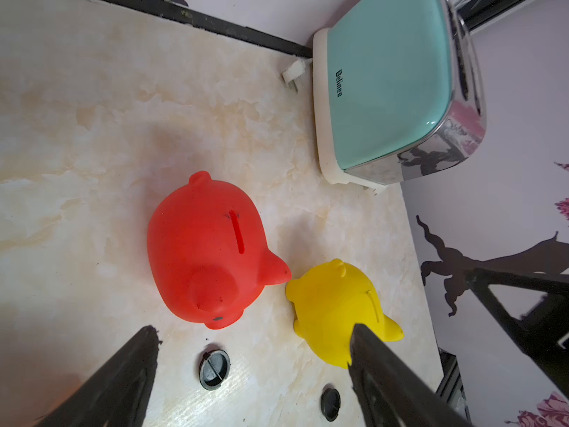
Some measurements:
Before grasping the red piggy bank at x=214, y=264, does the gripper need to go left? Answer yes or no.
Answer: yes
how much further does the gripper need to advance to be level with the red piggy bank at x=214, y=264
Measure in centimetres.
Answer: Estimated 7.0 centimeters.
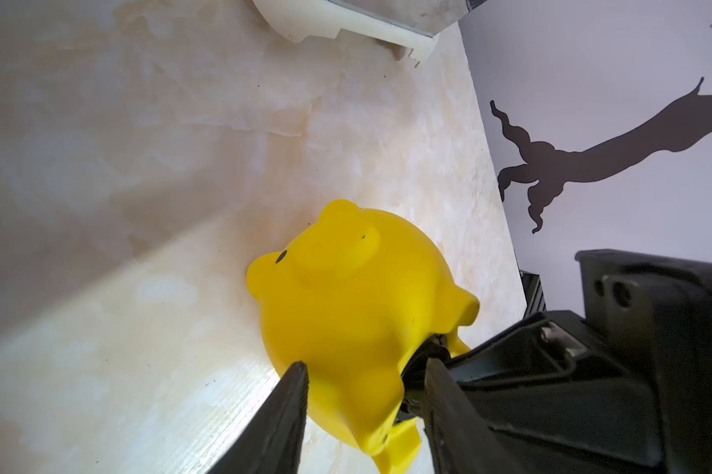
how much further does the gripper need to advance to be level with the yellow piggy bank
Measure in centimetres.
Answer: Estimated 2.2 centimeters.
